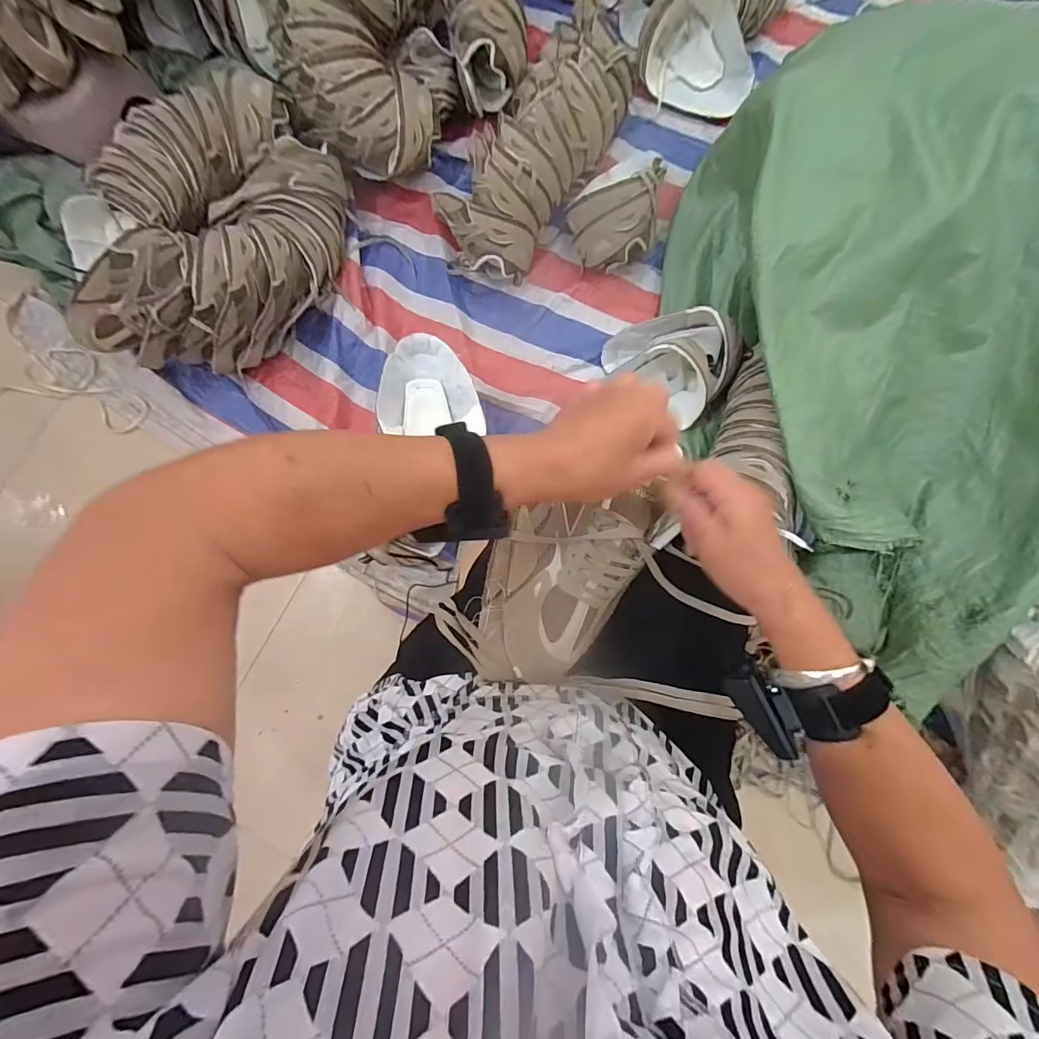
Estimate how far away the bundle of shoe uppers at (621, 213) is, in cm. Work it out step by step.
Edge pixels: (616, 164), (615, 269)
Actual size: about 19.4 cm
Apparent size = sqrt((616 - 615)^2 + (269 - 164)^2) = 105 px
Focal length: about 450 px
Distance from the camera = focal length * actual size / apparent size = 450 * 19.4 / 105 = 83.1 cm
